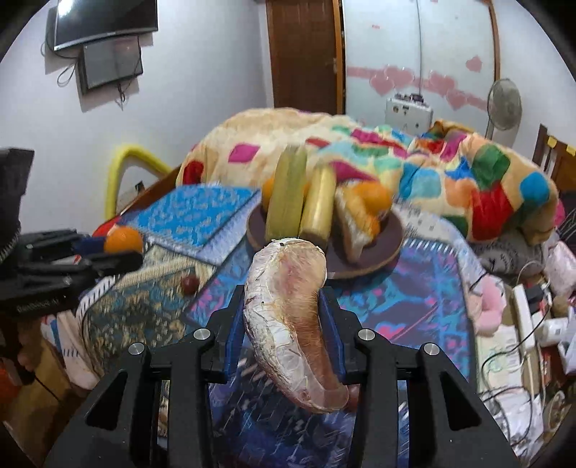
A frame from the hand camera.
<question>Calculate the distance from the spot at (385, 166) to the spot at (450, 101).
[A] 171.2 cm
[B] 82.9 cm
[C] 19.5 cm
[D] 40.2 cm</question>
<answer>[A]</answer>
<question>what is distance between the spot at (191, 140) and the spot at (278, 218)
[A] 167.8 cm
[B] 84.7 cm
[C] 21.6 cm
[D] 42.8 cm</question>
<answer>[A]</answer>
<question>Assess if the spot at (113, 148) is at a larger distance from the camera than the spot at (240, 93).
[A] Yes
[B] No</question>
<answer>[B]</answer>
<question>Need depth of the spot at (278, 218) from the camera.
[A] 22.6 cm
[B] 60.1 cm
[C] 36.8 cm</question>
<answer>[A]</answer>
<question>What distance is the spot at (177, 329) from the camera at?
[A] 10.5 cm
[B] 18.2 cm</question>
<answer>[B]</answer>
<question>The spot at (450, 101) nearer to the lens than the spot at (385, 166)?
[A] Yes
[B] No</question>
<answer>[B]</answer>
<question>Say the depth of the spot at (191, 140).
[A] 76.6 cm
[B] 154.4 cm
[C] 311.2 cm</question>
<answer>[B]</answer>
